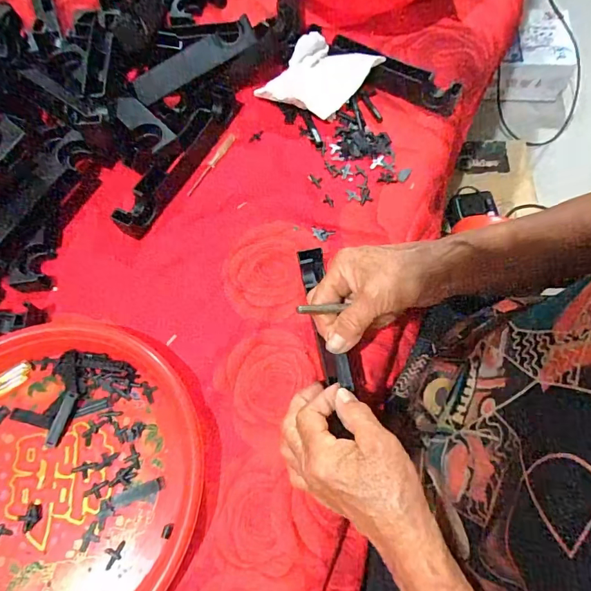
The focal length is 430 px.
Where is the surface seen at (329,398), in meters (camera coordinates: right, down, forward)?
(0.025, 0.077, 0.320)

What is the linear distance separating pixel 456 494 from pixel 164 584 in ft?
0.711

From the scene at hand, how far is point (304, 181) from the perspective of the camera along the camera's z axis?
18.17 inches

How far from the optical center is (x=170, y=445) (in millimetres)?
355

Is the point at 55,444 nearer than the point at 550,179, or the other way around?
the point at 55,444

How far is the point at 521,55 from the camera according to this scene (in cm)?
105.8

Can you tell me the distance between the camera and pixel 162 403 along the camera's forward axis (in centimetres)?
37.0

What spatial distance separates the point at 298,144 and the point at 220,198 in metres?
0.111

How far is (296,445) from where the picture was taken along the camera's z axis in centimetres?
30.8

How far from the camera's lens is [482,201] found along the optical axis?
0.762 m

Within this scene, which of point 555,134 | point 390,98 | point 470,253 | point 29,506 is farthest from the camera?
point 555,134

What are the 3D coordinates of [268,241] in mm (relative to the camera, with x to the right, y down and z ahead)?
(-28, -55, 433)

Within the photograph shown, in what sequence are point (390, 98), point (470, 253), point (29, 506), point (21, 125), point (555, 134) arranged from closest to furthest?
point (470, 253) < point (29, 506) < point (21, 125) < point (390, 98) < point (555, 134)

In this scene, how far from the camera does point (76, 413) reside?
0.366 m

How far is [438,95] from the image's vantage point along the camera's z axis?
1.608ft

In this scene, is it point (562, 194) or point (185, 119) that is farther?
point (562, 194)

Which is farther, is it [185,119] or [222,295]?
[185,119]

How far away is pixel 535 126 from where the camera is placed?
1.207 metres

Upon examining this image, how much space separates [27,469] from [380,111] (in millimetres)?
497

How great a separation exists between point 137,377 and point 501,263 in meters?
0.314

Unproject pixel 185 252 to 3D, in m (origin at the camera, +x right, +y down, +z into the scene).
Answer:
(-0.113, -0.044, 0.437)

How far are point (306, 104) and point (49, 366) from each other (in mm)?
376

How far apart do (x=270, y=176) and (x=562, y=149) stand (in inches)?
39.45
